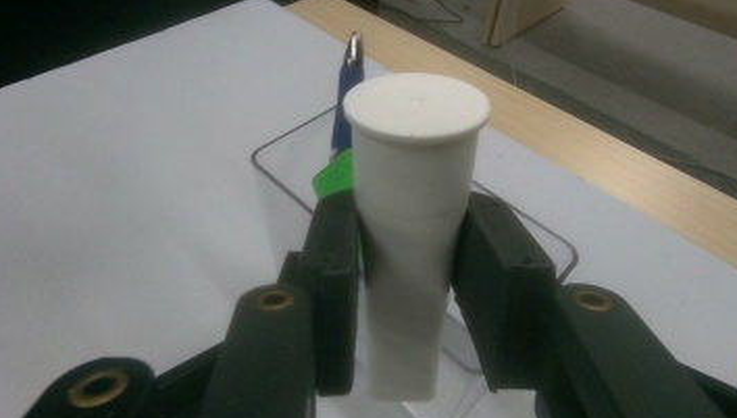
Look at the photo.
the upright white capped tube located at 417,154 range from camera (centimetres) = 7.2
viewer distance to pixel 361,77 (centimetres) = 20.7
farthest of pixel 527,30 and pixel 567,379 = pixel 527,30
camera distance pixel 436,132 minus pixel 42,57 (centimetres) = -63.7
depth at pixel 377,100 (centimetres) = 7.7
